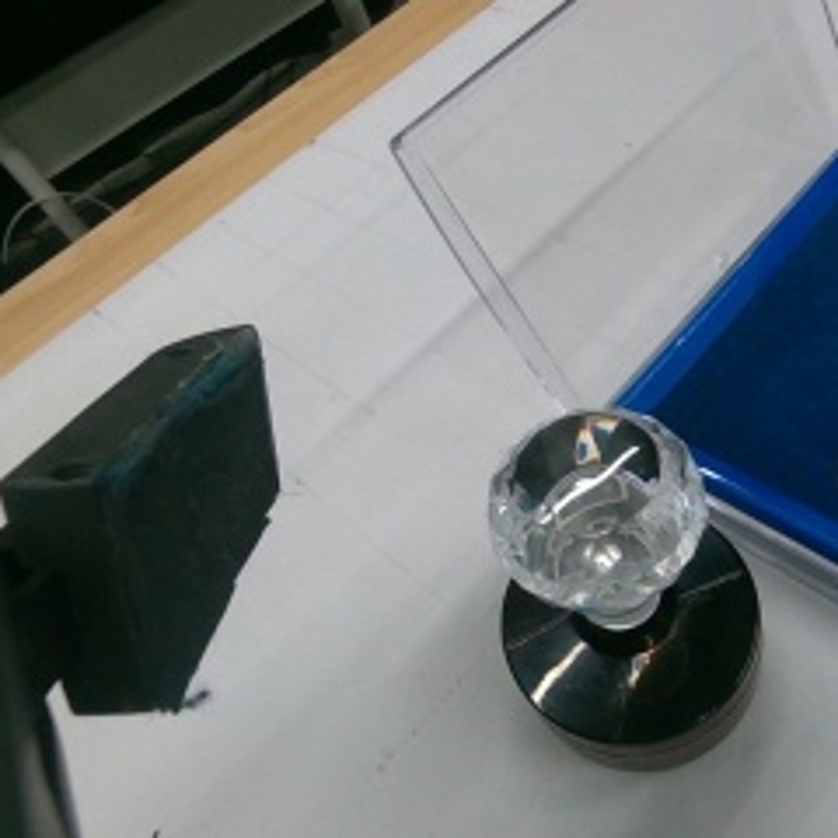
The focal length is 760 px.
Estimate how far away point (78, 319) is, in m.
0.334
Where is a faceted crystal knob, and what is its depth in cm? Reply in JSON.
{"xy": [598, 515], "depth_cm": 11.7}
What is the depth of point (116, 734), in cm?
19.0
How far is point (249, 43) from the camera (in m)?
1.571
